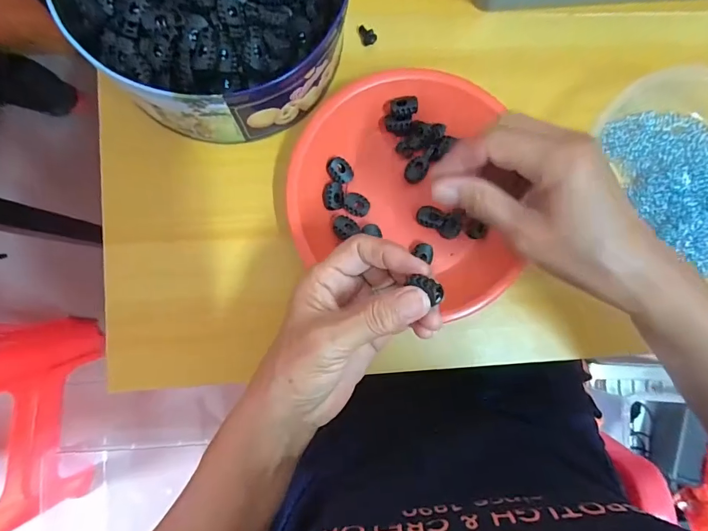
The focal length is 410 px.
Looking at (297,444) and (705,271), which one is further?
(705,271)

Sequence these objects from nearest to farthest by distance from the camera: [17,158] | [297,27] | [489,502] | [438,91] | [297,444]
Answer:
1. [489,502]
2. [297,444]
3. [297,27]
4. [438,91]
5. [17,158]

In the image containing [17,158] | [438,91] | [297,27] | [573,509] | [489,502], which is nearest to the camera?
[573,509]

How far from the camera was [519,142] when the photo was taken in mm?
222

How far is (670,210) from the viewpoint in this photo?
1.117 feet

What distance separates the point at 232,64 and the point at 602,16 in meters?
0.326

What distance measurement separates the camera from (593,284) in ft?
0.732

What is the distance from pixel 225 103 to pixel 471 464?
1.098 ft

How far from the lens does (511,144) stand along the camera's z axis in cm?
22.3

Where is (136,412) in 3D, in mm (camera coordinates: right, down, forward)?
(-478, 322, 894)

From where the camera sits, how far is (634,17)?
14.64 inches

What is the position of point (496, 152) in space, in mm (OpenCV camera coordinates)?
(79, -63, 226)

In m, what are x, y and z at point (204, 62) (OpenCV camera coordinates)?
(-0.099, -0.134, 0.269)

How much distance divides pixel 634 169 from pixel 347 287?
278mm

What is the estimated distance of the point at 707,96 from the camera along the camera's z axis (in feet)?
1.151

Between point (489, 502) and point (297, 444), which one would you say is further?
point (297, 444)

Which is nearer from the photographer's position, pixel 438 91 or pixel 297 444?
pixel 297 444

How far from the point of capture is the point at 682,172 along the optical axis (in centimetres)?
34.3

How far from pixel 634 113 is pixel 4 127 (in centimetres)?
103.2

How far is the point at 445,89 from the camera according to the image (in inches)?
12.96

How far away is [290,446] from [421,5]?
37.1 cm

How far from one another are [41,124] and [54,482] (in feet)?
2.276

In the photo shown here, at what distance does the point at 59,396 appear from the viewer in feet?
2.325
